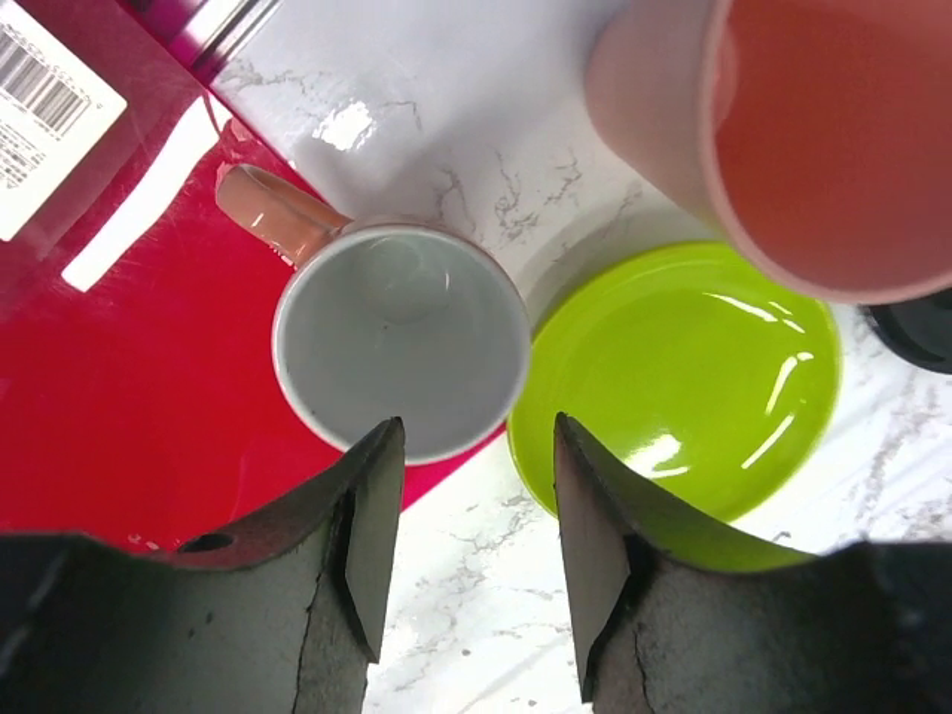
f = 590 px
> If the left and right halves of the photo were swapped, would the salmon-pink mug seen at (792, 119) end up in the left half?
Yes.
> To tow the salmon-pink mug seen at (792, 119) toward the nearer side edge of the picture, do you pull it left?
No.
